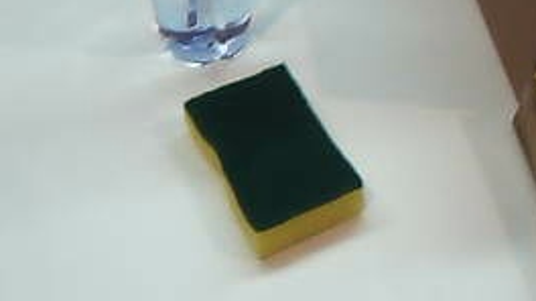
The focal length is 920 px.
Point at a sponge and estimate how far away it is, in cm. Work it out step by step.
Pixel: (291, 182)
Edge pixels: (236, 81), (318, 232)
Apparent span = √((318 - 236)² + (232 - 81)²) = 172 px
Actual span ≈ 10.6 cm
Depth = focal length · actual span / apparent span = 920 · 10.6 / 172 = 56.7 cm
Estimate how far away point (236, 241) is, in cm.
53.1
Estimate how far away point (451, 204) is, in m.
0.550
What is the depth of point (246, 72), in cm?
60.7
